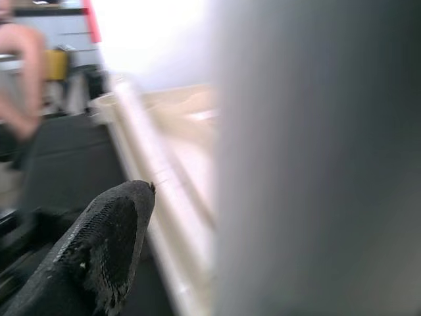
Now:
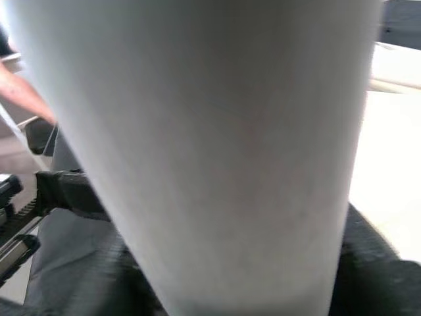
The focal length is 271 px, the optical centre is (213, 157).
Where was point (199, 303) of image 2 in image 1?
out of view
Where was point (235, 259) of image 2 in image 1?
out of view
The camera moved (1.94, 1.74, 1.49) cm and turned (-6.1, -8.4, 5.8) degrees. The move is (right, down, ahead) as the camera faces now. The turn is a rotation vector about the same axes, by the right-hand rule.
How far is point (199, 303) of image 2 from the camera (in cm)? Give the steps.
Same point in image 1: out of view, so can't triangulate
Depth by eye ≈ 6.2 cm
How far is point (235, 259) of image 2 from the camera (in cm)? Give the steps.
Same point in image 1: out of view, so can't triangulate
Depth by eye ≈ 5.5 cm
